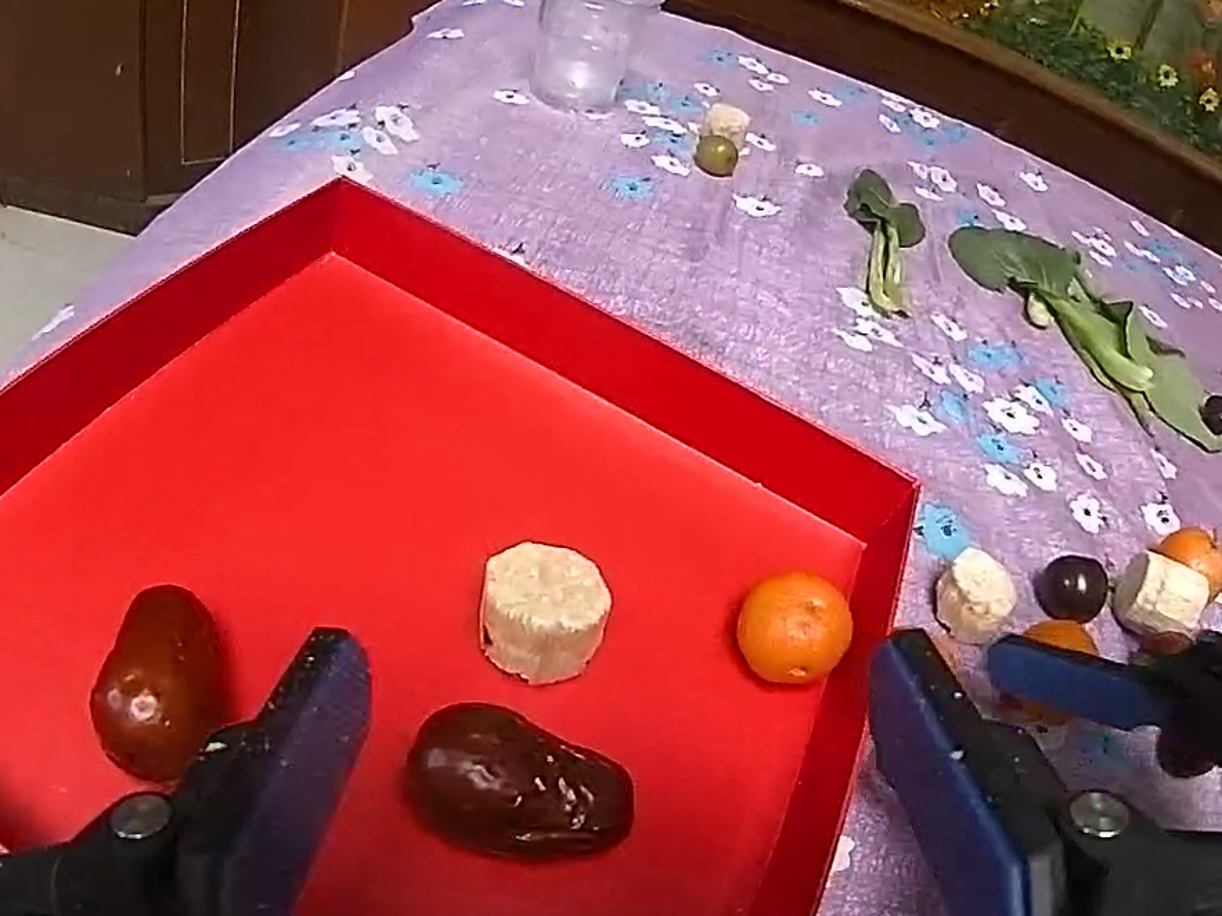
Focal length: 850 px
### To shift the view from the pale cut cylinder @ 545,613 toward the orange @ 792,624, should the camera pan right or left?
Right

### Would a gripper nudging the red tray @ 403,453 straight to the image's vertical midline push it left or right?
Right

### Does reaching the pale cut cylinder @ 545,613 with the camera take a longer move than reaching the small green fruit @ 717,152?
No

### If the camera's view of one object were obstructed by the other after lining them up, which would be getting obstructed, the small green fruit @ 717,152 or the orange @ 792,624?
The small green fruit

